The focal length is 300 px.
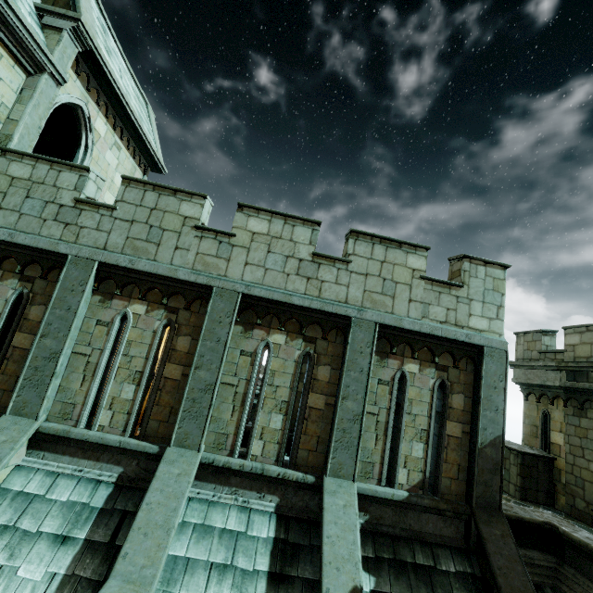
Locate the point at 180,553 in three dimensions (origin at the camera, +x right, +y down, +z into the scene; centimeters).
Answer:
(-202, 447, 516)

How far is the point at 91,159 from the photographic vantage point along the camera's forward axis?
10.5 m

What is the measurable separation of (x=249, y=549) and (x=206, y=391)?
115 inches

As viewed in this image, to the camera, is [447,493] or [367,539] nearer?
[367,539]

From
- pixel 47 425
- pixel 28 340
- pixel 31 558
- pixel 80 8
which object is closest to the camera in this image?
pixel 31 558

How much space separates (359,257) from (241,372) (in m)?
3.86

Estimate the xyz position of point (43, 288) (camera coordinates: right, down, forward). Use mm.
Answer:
(-5592, -174, 6543)

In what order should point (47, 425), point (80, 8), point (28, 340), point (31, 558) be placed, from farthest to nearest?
point (80, 8)
point (28, 340)
point (47, 425)
point (31, 558)

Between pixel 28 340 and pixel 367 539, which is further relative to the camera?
pixel 28 340

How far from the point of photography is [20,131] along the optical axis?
7.46 meters

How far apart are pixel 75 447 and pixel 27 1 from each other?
36.6ft

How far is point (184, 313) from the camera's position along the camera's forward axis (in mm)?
6711

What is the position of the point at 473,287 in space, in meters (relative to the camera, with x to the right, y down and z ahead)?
(4.35, -0.22, 7.27)

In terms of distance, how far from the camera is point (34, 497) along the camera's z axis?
5.35 meters

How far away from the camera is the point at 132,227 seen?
679 centimetres

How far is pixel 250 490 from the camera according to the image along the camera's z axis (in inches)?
239

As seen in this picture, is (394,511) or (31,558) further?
(394,511)

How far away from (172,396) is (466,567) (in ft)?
22.3

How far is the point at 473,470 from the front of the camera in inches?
252

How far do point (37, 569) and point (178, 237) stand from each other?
6.21 meters

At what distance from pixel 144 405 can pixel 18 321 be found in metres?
3.21

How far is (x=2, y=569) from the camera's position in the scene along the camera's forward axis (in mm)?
4613

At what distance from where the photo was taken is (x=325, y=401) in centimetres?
660
